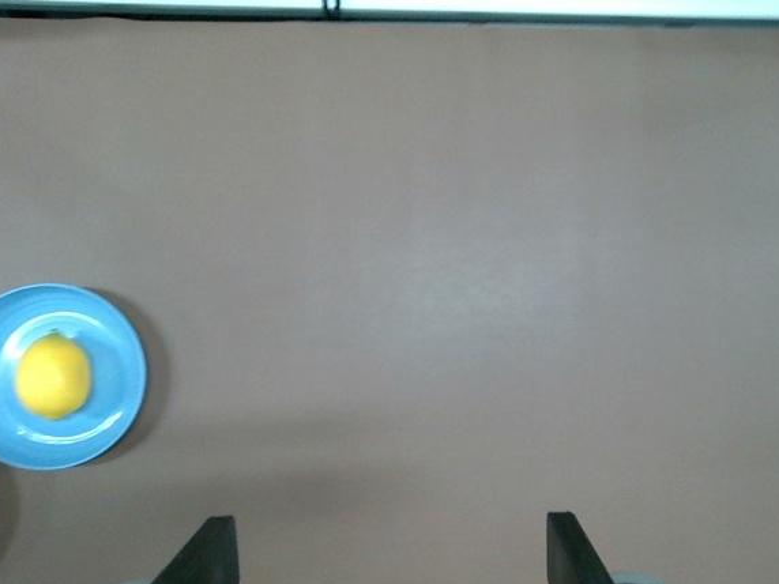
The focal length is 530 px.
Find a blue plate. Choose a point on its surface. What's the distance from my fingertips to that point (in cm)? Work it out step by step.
Where the fingertips would meet: at (393, 520), depth ≈ 16.4 cm
Blue plate: at (26, 441), depth ≈ 56.2 cm
Ahead = object depth - fingertip depth = 56.2 - 16.4 = 39.8 cm
Right of the fingertips ≈ -42.2 cm
Down from the fingertips ≈ 6.2 cm
Straight-line distance = √(ahead² + right² + down²) = √(39.8² + (-42.2)² + 6.2²) = 58.3 cm
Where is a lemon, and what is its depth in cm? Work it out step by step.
Location: (53, 370)
Opposite edges: (36, 414), (72, 341)
Size in pixels = √((72 - 36)² + (414 - 341)²) = 81 px
True size ≈ 7.9 cm
Distance = focal length × true size / size in pixels = 530 × 7.9 / 81 = 51.7 cm
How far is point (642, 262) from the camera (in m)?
0.628
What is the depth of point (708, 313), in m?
0.633
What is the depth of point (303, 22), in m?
0.606
